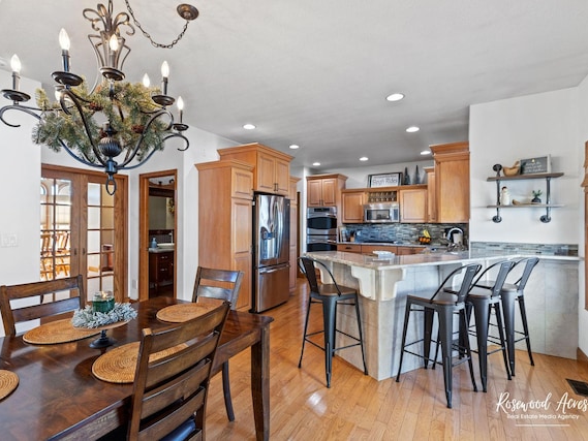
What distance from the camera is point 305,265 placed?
268 cm

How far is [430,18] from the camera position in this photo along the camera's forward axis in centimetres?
206

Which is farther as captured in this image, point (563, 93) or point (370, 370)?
point (563, 93)

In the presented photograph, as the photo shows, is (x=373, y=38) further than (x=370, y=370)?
No

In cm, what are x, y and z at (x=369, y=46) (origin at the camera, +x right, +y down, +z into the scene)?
(57, -132, 239)

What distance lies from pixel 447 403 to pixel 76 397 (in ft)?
7.58

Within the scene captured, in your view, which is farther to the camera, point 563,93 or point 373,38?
point 563,93

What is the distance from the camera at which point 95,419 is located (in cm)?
90

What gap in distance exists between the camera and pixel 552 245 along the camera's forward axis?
10.5 ft

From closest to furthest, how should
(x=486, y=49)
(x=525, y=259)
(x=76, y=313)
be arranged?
(x=76, y=313)
(x=486, y=49)
(x=525, y=259)

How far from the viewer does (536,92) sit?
3245mm

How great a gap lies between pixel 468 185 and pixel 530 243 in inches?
34.8

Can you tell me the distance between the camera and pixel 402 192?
6.51m

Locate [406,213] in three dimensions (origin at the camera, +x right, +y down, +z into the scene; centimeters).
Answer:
(229, -15, 645)

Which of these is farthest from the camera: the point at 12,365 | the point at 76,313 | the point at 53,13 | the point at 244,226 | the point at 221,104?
the point at 244,226

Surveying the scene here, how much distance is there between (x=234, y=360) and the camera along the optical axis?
2.93m

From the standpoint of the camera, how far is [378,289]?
2.61m

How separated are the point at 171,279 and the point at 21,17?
3965 millimetres

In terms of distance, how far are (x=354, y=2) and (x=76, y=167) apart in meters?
3.82

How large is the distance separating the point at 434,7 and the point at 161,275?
186 inches

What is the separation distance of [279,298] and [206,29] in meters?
3.71

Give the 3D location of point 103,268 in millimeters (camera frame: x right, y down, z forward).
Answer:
(-2758, 687, 4360)

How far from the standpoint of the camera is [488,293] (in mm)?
2596
